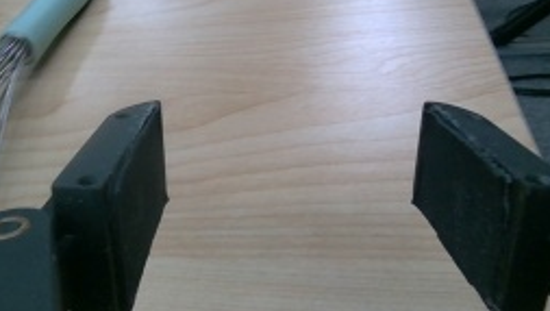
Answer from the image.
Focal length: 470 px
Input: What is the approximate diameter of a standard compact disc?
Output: Approximately 12 centimetres.
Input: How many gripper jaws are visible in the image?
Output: Two gripper jaws are visible.
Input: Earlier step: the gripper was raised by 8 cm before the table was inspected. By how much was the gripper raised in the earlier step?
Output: By 8 cm.
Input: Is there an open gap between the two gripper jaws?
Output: Yes, the two jaws are apart with an open gap between them.
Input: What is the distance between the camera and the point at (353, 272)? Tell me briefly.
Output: The point at (353, 272) has a depth from the camera of 14.3 cm.
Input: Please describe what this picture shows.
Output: The picture shows two dark gripper jaws held open above a pale wood-grained surface, with part of a light blue object with thin metal wires at the upper left.
